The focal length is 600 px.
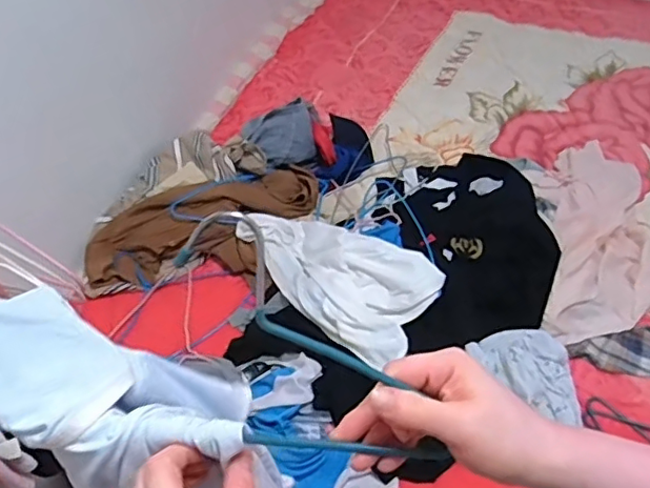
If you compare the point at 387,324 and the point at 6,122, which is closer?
the point at 387,324

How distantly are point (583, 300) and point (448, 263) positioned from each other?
26.5 cm

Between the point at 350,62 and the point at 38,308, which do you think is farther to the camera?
the point at 350,62

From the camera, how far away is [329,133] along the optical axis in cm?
140.5

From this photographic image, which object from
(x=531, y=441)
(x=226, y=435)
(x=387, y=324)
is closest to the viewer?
(x=531, y=441)

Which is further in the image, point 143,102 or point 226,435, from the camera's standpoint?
point 143,102

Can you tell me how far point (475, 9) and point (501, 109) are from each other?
521 mm

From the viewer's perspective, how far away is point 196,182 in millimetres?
1357

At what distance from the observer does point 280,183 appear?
1.352m

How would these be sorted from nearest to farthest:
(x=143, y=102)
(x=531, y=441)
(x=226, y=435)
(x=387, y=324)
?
1. (x=531, y=441)
2. (x=226, y=435)
3. (x=387, y=324)
4. (x=143, y=102)

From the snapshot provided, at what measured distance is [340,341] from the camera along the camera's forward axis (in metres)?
1.025

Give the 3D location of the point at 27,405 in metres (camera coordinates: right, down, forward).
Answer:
(-0.182, 0.099, 0.385)

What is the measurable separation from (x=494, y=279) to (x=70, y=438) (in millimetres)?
930

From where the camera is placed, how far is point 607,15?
1688 mm

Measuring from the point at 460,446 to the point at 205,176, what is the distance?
44.76 inches

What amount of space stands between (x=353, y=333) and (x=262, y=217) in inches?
15.39

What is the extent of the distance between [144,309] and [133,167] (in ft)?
1.473

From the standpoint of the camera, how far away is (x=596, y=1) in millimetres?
1718

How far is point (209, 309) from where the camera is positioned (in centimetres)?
124.5

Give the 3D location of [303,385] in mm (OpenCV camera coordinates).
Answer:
(-35, 238, 1019)

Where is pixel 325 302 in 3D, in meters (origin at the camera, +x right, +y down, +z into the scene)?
(0.002, 0.104, 1.072)

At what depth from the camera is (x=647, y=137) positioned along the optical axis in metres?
1.424

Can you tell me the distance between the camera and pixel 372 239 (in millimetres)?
1120
